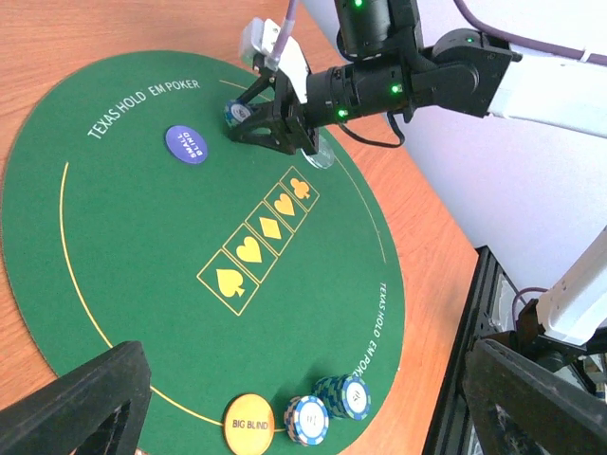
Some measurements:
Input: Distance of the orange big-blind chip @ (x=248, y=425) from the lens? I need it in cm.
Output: Relative to the camera, the orange big-blind chip @ (x=248, y=425) sits at a depth of 31.0 cm.
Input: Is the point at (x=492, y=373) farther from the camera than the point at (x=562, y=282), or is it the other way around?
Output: Between the point at (x=492, y=373) and the point at (x=562, y=282), the one lying at greater depth is the point at (x=562, y=282).
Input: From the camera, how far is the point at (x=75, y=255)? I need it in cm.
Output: The estimated depth of the point at (x=75, y=255) from the camera is 28.2 cm.
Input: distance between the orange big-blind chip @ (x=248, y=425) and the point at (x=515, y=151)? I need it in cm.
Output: The orange big-blind chip @ (x=248, y=425) and the point at (x=515, y=151) are 69.6 cm apart.
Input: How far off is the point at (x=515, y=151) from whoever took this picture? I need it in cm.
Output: As far as I can tell, the point at (x=515, y=151) is 72.1 cm from the camera.
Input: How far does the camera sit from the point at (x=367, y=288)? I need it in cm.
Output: The z-distance from the camera to the point at (x=367, y=288) is 49.6 cm.
